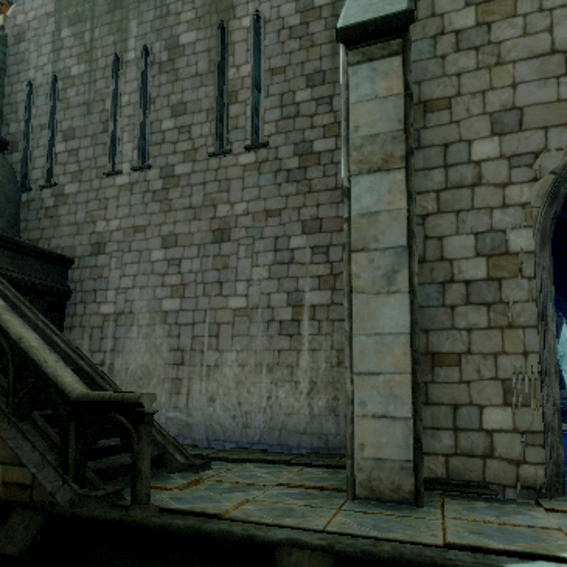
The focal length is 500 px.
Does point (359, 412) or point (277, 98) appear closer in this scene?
point (359, 412)

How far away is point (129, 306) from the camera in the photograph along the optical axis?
1212cm

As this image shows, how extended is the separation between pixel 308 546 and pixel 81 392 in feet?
9.77

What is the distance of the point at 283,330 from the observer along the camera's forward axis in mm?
10813

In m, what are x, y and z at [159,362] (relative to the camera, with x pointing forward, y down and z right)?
(11.40, 1.90, -2.97)

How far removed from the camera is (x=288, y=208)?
11.7m

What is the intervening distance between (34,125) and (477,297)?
13666 millimetres

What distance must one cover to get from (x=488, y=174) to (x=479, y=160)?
0.81ft

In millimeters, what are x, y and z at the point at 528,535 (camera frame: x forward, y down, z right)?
(4778, 2380, 2273)

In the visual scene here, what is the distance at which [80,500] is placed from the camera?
205 inches

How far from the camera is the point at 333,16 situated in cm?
1257

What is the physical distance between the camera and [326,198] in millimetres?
11514

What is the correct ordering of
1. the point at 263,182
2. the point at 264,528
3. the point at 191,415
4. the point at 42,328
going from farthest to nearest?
the point at 263,182
the point at 191,415
the point at 42,328
the point at 264,528

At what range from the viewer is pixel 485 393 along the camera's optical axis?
6.88m

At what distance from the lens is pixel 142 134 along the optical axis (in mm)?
13618

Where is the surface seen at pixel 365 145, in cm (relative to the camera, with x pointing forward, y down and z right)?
(692, -176, 102)

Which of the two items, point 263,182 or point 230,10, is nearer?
point 263,182

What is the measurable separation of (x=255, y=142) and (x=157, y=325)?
509cm

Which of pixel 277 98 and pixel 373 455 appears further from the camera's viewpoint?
pixel 277 98

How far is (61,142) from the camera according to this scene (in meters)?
14.4

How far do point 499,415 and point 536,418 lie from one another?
416 mm

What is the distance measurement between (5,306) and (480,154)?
6854 mm

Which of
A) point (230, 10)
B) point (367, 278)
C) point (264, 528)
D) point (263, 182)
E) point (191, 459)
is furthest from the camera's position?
point (230, 10)
